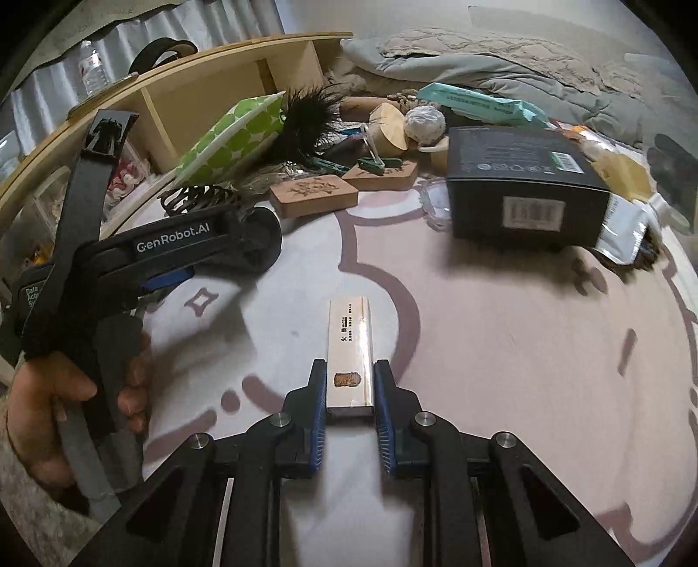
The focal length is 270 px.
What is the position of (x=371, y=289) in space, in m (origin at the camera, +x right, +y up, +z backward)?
(0.011, 0.006, -0.155)

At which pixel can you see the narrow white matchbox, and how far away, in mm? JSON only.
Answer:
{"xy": [351, 344], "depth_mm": 115}

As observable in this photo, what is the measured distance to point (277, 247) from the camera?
0.191 metres

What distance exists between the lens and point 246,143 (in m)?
0.221

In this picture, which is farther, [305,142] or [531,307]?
[305,142]

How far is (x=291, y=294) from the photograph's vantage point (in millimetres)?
167

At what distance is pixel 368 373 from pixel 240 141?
24.5cm

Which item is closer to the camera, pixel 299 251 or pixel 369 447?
pixel 369 447

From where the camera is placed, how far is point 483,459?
61mm

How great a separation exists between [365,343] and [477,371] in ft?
0.169

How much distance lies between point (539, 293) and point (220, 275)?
0.220 meters

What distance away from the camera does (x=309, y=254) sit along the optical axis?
0.638 ft

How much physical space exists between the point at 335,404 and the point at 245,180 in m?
0.261

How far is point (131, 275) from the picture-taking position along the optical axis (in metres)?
0.084

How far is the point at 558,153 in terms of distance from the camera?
11.2 cm

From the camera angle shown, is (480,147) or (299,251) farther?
(299,251)

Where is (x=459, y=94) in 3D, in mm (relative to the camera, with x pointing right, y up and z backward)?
(113, 217, -206)

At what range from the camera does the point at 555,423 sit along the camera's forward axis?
79mm
